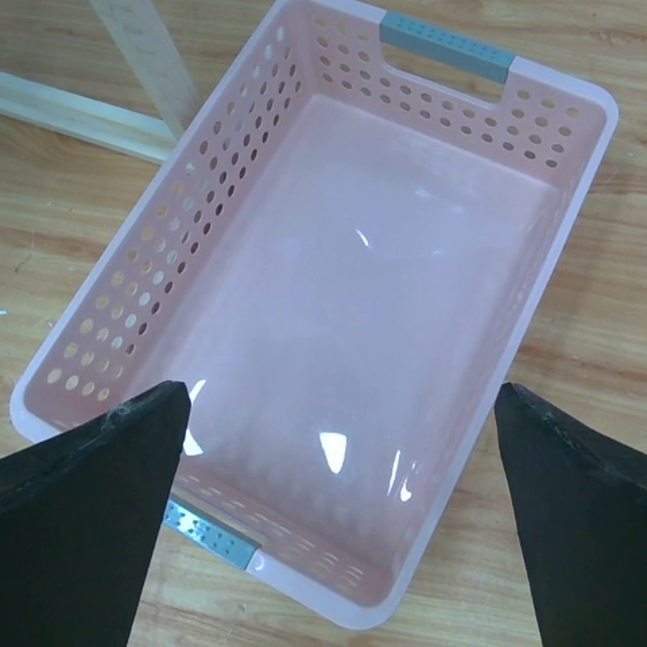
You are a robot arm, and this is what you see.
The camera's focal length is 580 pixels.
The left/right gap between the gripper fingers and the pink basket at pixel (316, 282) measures 2.6 cm left.
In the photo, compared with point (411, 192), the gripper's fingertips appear lower.
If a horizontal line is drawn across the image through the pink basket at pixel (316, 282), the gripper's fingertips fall below it.
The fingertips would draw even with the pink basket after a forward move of 18.0 cm.
